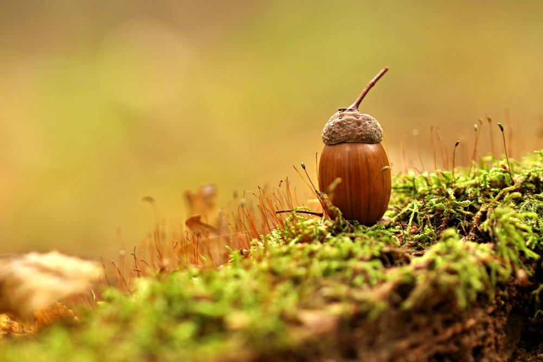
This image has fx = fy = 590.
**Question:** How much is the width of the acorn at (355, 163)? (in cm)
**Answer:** 1.5 cm

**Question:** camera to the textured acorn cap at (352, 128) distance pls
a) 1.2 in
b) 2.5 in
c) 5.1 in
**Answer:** c

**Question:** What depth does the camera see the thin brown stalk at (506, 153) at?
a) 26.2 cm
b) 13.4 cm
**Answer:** b

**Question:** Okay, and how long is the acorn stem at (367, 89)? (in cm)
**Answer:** 1.3 cm

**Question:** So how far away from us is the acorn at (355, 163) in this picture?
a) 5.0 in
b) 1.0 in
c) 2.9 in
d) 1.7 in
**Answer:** a

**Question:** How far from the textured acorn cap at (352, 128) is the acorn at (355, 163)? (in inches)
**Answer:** 0.3 in

